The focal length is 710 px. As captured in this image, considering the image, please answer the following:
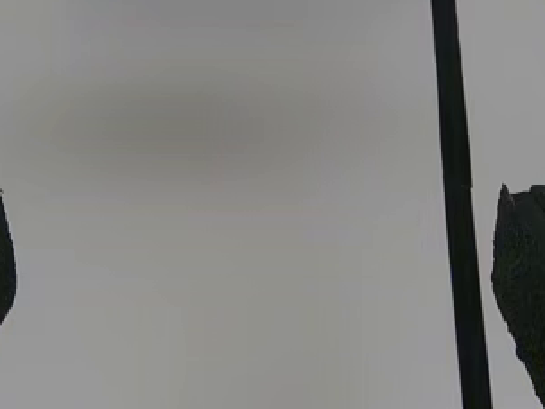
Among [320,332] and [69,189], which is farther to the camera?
[69,189]

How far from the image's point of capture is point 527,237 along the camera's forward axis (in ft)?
0.32

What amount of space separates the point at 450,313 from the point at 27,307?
261 millimetres

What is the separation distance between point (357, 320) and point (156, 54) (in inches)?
9.30

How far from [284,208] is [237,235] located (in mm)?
35

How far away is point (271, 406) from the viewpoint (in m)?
0.42

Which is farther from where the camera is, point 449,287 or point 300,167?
point 300,167

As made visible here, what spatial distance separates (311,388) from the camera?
422mm

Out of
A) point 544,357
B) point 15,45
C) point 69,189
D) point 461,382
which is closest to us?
point 544,357

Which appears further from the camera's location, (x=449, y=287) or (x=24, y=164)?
(x=24, y=164)

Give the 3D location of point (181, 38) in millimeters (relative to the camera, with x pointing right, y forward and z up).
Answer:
(-66, 513, 122)

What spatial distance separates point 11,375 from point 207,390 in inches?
4.58

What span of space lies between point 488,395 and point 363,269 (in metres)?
0.10

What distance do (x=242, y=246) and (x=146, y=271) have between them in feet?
0.20

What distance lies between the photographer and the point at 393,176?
0.47 meters

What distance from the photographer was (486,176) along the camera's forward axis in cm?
46.8

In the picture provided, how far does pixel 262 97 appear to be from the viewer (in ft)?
1.62

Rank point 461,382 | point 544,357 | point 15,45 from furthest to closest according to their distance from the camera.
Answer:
1. point 15,45
2. point 461,382
3. point 544,357

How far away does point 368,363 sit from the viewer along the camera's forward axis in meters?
0.43

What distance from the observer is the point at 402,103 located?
19.29 inches

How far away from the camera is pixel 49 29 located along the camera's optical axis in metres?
0.52

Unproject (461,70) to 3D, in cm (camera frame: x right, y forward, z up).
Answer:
(13.7, 49.9, 9.7)

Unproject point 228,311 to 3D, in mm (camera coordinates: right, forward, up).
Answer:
(-27, 440, -65)
